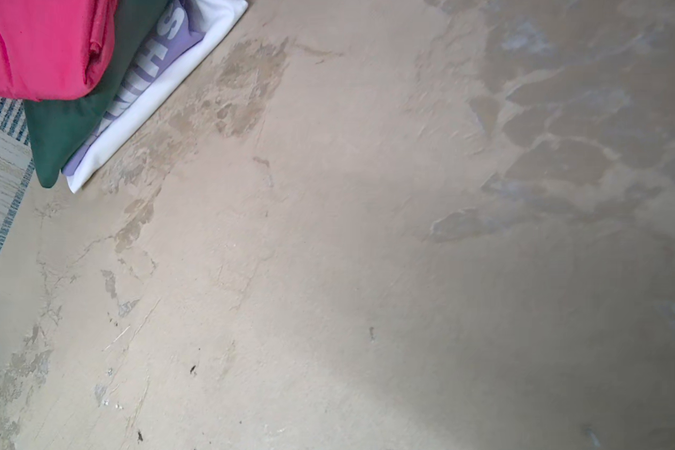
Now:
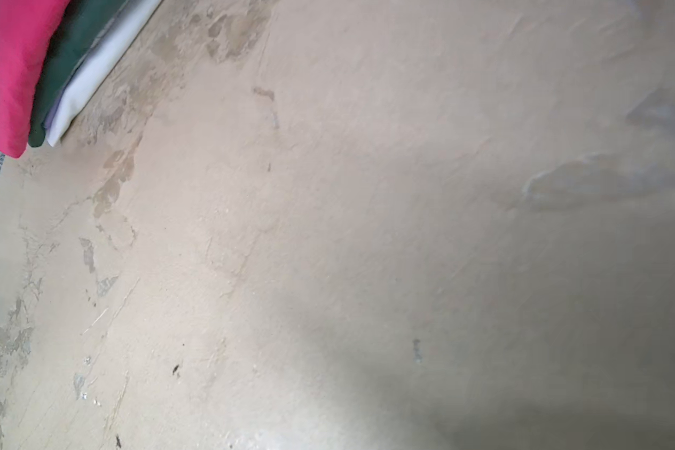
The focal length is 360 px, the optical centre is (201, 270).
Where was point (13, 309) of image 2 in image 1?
[29, 335]
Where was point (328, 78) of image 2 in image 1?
[307, 154]
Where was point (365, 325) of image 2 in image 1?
[338, 321]
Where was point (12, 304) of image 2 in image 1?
[28, 331]
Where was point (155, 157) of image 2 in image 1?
[173, 205]
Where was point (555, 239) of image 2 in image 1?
[449, 258]
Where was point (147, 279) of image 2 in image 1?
[166, 300]
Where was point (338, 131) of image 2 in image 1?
[315, 190]
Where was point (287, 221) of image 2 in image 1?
[281, 251]
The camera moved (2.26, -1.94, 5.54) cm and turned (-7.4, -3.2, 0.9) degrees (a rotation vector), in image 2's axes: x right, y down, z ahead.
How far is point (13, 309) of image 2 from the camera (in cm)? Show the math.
Match in image 1: (29, 335)
Lens distortion: small
Without the rotation = (29, 335) rotated by (7.4, 3.2, -0.9) degrees = (56, 289)
Disparity in x = 56 - 13 = 43 px
Pixels from centre = 56 - 201 = -145 px
Depth = (focal length * move right - pixels from centre * move ahead) / disparity = (360 * 2.26 - (-145) * 5.54) / 43 = (813.6 - (-803.3)) / 43 = 1616.9 / 43 = 37.6 cm
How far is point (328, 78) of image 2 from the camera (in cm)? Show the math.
Match in image 1: (307, 154)
Lens distortion: small, but non-square pixels can throw off triangulation
Estimated depth ≈ 16.2 cm
